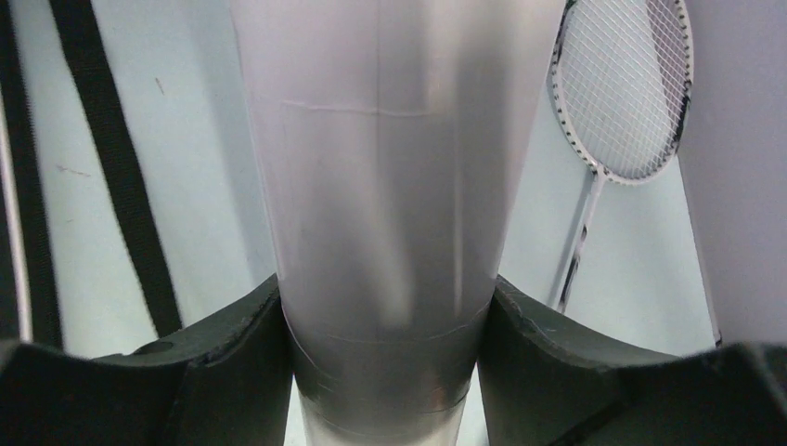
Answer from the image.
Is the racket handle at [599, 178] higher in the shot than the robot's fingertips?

Yes.

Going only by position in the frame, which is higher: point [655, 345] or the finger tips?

The finger tips.

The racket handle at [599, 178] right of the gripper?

Yes.

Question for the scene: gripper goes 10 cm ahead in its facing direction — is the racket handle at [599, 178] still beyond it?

Yes.

